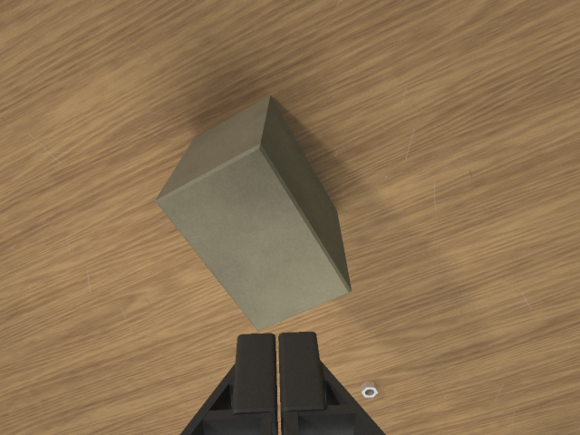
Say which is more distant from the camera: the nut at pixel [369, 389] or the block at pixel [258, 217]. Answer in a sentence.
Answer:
When the nut at pixel [369, 389] and the block at pixel [258, 217] are compared by camera distance, the farther is the nut.
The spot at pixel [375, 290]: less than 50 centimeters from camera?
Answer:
yep
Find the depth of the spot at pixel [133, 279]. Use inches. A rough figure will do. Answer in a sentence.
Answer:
Measured from the camera, the spot at pixel [133, 279] is 10 inches away.
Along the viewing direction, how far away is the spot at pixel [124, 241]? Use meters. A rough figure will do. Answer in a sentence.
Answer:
The spot at pixel [124, 241] sits 0.24 meters from the camera.
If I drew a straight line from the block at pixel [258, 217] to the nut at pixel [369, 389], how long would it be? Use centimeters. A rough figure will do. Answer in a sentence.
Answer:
The segment joining the block at pixel [258, 217] and the nut at pixel [369, 389] has a length of 19 centimeters.
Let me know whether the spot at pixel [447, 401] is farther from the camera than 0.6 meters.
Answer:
nope
